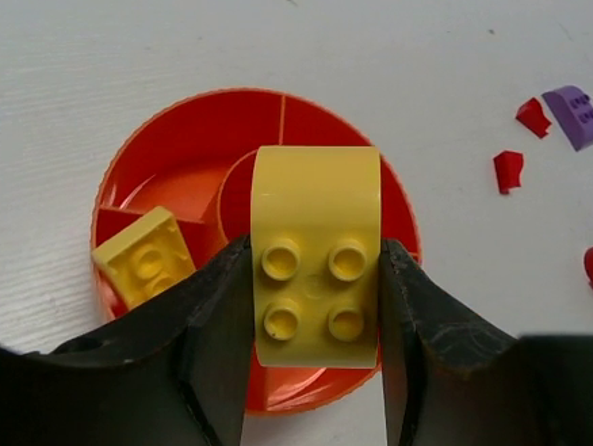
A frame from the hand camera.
From where the picture was taken, pixel [504, 340] is about 8 cm away.
In camera coordinates, pixel [267, 189] has a depth of 13 cm.
Of pixel [137, 197] and pixel [149, 387], the one nearer the lens is pixel [149, 387].
